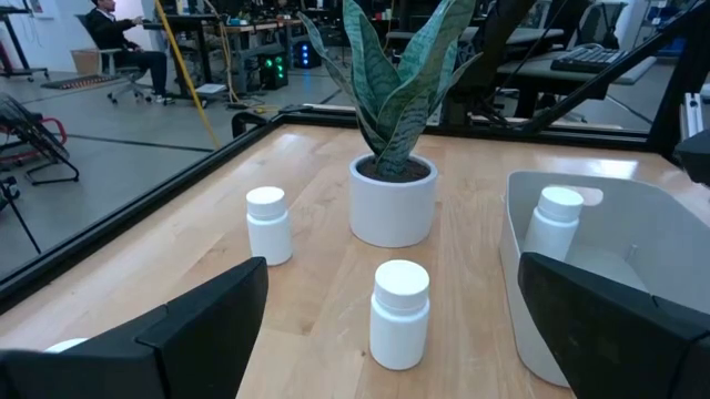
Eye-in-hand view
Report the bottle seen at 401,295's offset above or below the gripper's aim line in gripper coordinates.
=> down 3.0 inches
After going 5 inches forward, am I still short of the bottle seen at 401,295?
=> no
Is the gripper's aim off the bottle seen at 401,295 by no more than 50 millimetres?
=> no
